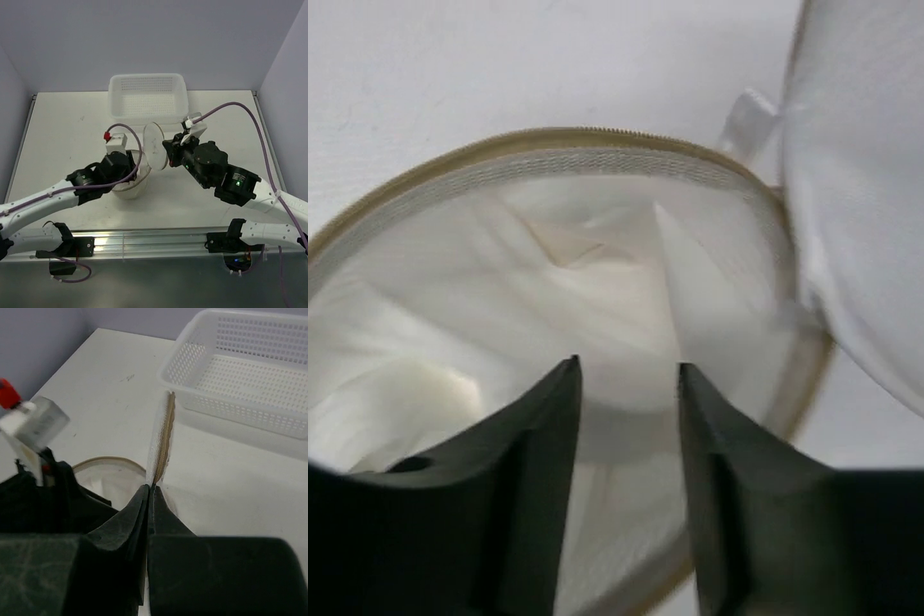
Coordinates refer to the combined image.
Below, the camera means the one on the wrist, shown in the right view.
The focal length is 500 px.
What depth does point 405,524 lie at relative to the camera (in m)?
0.050

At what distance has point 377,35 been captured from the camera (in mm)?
274

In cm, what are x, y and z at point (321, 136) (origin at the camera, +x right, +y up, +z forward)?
(-15.0, 8.8, 26.5)

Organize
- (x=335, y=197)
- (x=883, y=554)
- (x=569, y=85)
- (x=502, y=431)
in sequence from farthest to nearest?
(x=569, y=85) > (x=335, y=197) > (x=502, y=431) > (x=883, y=554)

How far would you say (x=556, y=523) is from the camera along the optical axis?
11.4 centimetres

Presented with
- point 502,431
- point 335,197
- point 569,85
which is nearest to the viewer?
point 502,431

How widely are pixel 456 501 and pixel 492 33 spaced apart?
11.70 inches

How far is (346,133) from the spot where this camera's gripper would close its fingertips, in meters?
0.216

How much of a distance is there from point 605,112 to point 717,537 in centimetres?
27.8

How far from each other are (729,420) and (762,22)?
33.3 cm

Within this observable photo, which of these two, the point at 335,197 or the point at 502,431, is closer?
the point at 502,431

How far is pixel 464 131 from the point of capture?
11.12 inches

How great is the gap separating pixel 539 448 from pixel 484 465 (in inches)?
0.88

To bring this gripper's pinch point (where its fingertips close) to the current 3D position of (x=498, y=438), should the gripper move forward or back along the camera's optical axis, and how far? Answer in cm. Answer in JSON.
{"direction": "back", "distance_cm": 6.0}

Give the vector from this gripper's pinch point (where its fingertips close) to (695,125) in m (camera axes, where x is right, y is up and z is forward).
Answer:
(0.047, 0.135, 0.169)

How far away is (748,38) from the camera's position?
33.2 centimetres

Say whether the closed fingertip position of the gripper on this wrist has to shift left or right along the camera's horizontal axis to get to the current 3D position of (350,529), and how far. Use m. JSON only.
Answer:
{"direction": "left", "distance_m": 0.027}

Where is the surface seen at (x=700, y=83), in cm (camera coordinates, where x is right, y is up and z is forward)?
(5.4, 14.6, 32.1)

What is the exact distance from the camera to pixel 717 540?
6.9cm

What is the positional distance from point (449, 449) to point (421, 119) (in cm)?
24.2

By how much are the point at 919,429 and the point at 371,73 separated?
41.6 centimetres

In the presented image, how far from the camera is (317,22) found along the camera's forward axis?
0.879 feet

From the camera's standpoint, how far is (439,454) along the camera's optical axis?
82 millimetres

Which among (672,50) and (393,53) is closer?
(393,53)

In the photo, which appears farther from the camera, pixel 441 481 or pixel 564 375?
pixel 564 375

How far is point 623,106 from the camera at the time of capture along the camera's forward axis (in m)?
0.307

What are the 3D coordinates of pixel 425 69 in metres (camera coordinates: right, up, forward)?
(-0.104, 0.130, 0.279)
